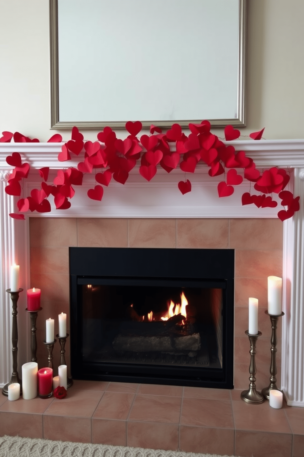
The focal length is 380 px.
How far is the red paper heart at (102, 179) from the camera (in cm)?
165.9
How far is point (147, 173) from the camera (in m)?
1.642
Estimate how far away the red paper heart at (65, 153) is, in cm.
168.2
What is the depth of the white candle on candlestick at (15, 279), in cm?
183.8
